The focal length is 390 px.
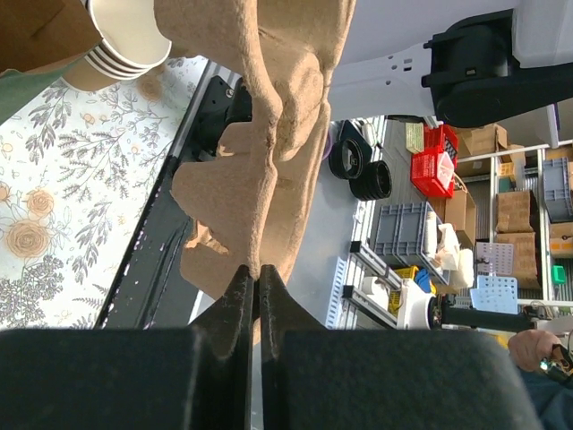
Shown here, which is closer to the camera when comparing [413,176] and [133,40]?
[133,40]

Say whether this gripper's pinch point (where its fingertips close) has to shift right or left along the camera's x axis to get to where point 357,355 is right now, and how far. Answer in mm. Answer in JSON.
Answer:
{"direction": "right", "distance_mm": 17}

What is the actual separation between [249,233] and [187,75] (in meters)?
0.522

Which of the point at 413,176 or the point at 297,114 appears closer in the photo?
the point at 297,114

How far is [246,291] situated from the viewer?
111 mm

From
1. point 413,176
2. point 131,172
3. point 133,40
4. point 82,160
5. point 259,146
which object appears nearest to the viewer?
point 259,146

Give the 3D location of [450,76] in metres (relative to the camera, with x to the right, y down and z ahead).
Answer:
(0.159, -0.134, 0.382)

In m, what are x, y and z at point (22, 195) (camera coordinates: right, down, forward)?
(-0.282, -0.021, 0.393)

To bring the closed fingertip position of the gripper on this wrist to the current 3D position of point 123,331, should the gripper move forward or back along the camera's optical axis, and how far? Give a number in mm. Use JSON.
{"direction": "back", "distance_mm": 115}

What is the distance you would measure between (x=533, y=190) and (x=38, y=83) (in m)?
4.363

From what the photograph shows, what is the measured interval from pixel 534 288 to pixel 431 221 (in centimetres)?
136.2

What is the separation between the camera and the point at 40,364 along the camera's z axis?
0.101 ft

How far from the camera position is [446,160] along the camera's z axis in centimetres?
373.9

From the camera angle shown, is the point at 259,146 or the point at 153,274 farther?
the point at 153,274

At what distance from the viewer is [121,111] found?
49.4 centimetres

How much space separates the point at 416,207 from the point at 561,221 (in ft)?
5.465

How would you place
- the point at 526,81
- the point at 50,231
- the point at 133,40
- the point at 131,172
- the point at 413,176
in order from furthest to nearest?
the point at 413,176, the point at 131,172, the point at 50,231, the point at 133,40, the point at 526,81

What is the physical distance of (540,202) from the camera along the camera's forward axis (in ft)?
12.040

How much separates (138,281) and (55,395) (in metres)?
0.496

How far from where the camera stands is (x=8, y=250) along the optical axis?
37.7 centimetres

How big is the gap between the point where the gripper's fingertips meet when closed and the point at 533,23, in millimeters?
323

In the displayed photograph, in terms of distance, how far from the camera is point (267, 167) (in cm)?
13.0

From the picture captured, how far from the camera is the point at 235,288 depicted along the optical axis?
114mm

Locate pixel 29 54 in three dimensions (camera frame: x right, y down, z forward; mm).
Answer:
(-162, -101, 232)

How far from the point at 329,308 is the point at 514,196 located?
367.7cm

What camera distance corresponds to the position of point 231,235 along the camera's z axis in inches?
5.70

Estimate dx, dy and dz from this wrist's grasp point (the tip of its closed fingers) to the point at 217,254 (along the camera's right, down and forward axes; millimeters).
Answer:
(-18, -4, 10)
